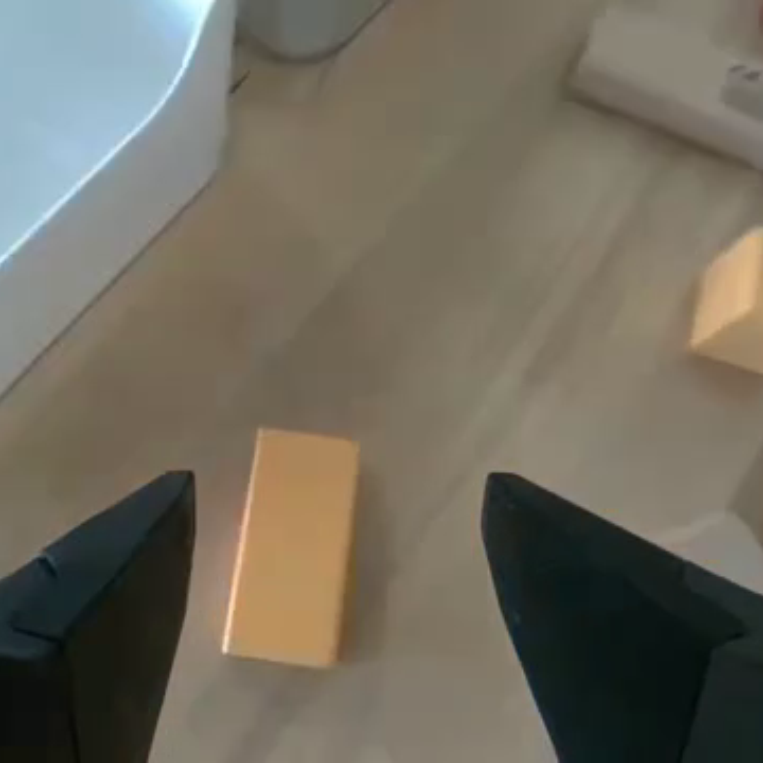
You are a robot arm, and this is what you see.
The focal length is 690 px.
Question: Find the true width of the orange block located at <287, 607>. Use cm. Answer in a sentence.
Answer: From the image, the width of the orange block located at <287, 607> is estimated at 2.8 centimeters.

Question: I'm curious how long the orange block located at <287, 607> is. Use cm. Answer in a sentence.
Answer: The longest visible dimension of the orange block located at <287, 607> is 5.7 centimeters.

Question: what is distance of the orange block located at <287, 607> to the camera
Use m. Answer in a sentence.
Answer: From the viewpoint of this photo, the orange block located at <287, 607> is 0.172 meters away.

